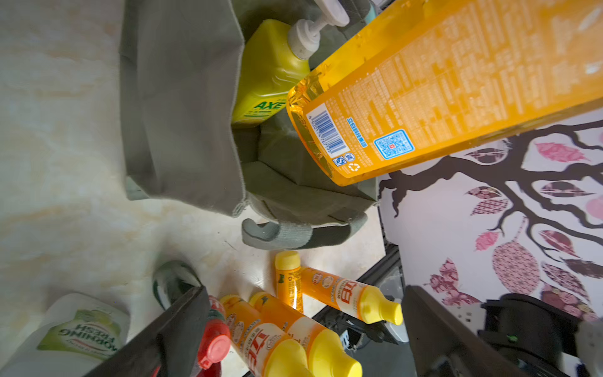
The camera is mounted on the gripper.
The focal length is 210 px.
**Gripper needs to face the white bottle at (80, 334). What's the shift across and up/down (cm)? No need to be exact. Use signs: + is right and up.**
-21, -12

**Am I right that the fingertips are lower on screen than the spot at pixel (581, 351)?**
no

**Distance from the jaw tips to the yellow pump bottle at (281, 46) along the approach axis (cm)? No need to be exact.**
22

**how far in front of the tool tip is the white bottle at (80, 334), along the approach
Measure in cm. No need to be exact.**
5

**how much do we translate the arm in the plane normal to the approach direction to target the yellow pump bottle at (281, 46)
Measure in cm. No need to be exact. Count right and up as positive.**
-3, 11

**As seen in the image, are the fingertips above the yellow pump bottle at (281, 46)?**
no

